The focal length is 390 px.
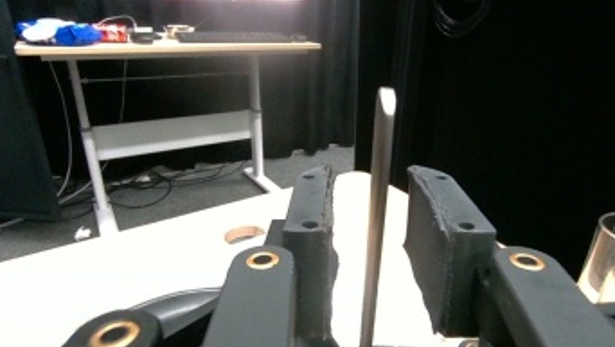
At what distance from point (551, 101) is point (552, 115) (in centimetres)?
4.1

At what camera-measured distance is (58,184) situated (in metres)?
1.714

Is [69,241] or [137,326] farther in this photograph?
[69,241]

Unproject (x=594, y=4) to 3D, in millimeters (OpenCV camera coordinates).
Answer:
(717, -423, 928)

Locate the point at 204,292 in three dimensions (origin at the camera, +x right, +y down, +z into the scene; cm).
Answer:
(-8.9, 10.4, 34.5)

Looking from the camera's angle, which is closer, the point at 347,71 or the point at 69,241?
the point at 69,241

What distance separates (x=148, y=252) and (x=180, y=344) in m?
0.403

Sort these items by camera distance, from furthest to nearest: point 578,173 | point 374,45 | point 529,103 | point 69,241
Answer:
1. point 69,241
2. point 374,45
3. point 529,103
4. point 578,173

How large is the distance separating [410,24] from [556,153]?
0.618 m

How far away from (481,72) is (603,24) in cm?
36.7

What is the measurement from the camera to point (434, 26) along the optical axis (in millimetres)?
1359

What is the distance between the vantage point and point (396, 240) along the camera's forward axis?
0.464 metres

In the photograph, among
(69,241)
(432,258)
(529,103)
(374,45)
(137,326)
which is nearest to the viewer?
(137,326)

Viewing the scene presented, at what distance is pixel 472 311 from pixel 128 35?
1484mm

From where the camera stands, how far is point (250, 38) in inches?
58.81

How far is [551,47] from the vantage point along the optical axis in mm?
1034

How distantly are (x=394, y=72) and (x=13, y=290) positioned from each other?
4.127ft

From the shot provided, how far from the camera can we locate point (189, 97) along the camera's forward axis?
1.883 metres

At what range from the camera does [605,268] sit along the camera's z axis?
286 millimetres

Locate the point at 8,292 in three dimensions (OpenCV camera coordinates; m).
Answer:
(-0.277, 0.111, 0.378)

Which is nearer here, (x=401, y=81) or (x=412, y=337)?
(x=412, y=337)

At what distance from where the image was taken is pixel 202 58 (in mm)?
1840

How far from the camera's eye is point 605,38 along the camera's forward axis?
916 millimetres
